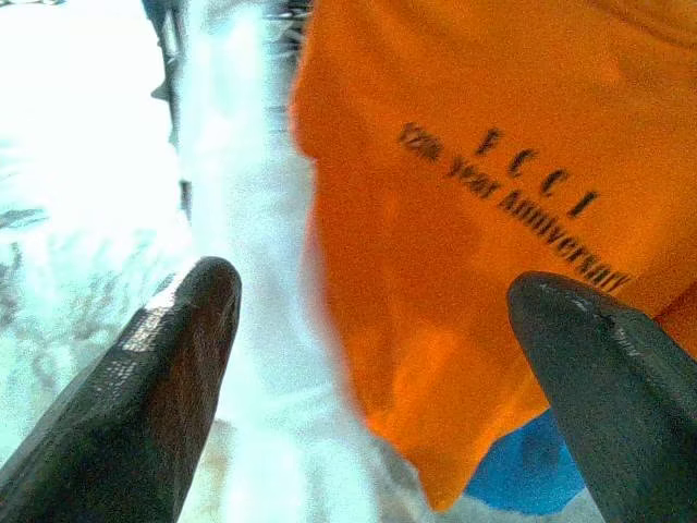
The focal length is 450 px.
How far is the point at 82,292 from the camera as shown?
2.823 ft

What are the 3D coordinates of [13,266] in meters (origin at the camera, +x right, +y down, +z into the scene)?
(-0.681, 0.011, 0.880)

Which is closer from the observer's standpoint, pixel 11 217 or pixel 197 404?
pixel 197 404

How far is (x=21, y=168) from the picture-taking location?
0.99 m

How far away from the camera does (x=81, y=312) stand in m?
0.84

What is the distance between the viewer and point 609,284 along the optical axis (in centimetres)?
27.3

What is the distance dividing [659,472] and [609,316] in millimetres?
23

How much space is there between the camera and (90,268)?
890 millimetres

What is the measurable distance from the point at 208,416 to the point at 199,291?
2.5 centimetres

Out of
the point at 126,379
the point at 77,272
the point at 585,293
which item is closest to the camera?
the point at 126,379

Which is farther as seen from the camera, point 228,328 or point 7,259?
point 7,259

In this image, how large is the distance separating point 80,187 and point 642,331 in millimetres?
1166

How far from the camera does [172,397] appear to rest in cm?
6.5

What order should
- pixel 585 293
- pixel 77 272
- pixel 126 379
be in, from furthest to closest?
pixel 77 272 > pixel 585 293 > pixel 126 379

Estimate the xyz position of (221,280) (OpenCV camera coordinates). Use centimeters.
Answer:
(-2.6, 0.4, 8.9)

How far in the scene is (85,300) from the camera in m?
0.85

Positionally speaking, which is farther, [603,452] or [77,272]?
[77,272]

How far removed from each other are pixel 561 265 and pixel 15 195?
1.13 m

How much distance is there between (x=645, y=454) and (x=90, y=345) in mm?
914

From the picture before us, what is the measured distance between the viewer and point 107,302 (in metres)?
0.85

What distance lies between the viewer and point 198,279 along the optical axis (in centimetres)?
8.3

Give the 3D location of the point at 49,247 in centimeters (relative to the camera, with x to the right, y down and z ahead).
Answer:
(-62.8, -2.7, 90.8)

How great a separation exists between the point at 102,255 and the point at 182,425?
0.97 meters
